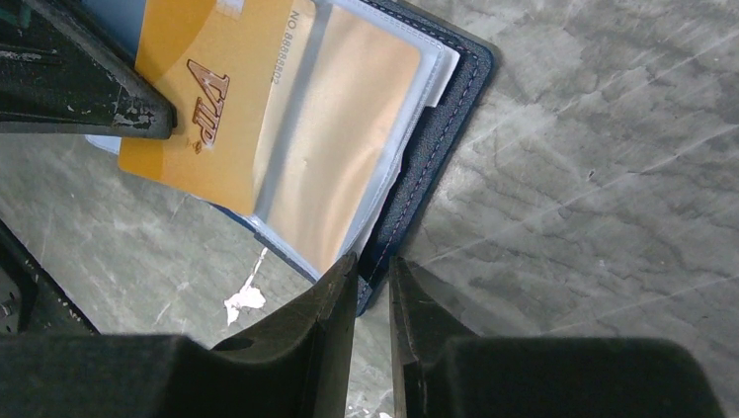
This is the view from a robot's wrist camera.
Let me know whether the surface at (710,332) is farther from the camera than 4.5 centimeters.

yes

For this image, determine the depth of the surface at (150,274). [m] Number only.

0.234

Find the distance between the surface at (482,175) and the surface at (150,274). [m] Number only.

0.190

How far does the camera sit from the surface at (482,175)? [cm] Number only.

12.9

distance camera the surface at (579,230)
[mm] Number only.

119

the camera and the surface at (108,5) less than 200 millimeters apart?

yes

